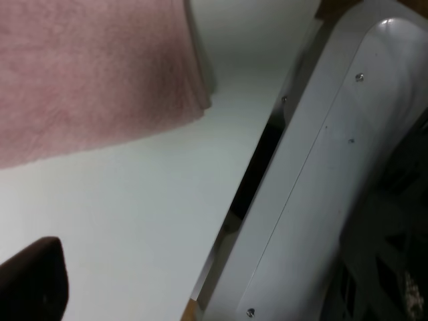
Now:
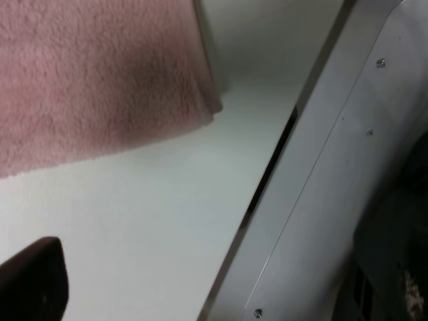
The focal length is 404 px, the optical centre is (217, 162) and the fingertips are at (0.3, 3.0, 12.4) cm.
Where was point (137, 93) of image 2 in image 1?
[139, 92]
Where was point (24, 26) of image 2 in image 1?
[49, 36]
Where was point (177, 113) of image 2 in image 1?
[172, 109]
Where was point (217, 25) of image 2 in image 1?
[206, 35]
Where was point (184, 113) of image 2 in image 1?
[178, 109]
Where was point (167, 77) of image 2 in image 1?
[164, 79]
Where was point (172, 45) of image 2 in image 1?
[169, 52]
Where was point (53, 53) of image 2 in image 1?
[71, 59]
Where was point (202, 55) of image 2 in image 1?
[194, 61]
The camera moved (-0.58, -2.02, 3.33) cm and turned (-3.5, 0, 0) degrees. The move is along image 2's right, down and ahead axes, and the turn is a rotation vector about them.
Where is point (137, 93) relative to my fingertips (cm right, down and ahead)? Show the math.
Same point in image 1: (139, 92)
Lens distortion: small
With the camera's turn undone = (139, 92) rotated by (3.5, 0, 0) degrees = (138, 66)
Parallax in y = 66 - 93 = -27 px
Pixels from centre = 66 - 162 = -96 px
Depth = (focal length * move down - pixels from centre * move ahead) / parallax = (404 * (-2.02) - (-96) * 3.33) / (-27) = (-816.08 - (-319.68)) / (-27) = -496.4 / (-27) = 18.4 cm
Right of the camera = (x - centre x) * depth / focal length = (137 - 217) * 18.4 / 404 = -3.6 cm
Down from the camera = (y - centre y) * depth / focal length = (93 - 162) * 18.4 / 404 = -3.1 cm
Offset = (right, down, depth) - fingertips = (-3.6, -3.1, 18.4) - (0.3, 3.0, 12.4) = (-3.9, -6.1, 6.0) cm
Between the fingers? no
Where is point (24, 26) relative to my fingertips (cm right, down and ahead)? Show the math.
Same point in image 1: (49, 36)
Lens distortion: small
With the camera's turn undone = (49, 36) rotated by (3.5, 0, 0) degrees = (45, 8)
Parallax in x = 45 - 24 = 21 px
Pixels from centre = 45 - 217 = -172 px
Depth = (focal length * move right - pixels from centre * move ahead) / parallax = (404 * (-0.58) - (-172) * 3.33) / 21 = (-234.32 - (-572.76)) / 21 = 338.44 / 21 = 16.1 cm
Right of the camera = (x - centre x) * depth / focal length = (24 - 217) * 16.1 / 404 = -7.7 cm
Down from the camera = (y - centre y) * depth / focal length = (26 - 162) * 16.1 / 404 = -5.4 cm
Offset = (right, down, depth) - fingertips = (-7.7, -5.4, 16.1) - (0.3, 3.0, 12.4) = (-8.0, -8.4, 3.7) cm
Between the fingers? no
